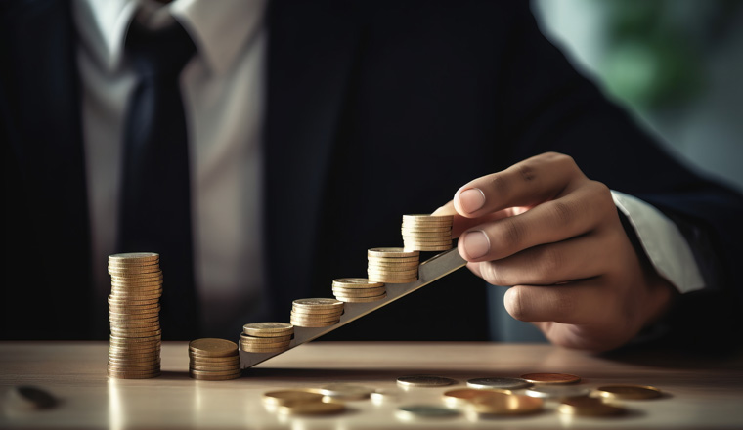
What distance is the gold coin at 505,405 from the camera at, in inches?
~15.3 in
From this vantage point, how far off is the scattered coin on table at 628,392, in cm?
~41.1 cm
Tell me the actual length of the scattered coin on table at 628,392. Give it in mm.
~26 mm
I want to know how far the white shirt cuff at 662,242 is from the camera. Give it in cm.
~49.7 cm
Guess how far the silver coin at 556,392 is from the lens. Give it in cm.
~41.2 cm
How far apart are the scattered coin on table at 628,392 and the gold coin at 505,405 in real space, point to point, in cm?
~5.5 cm
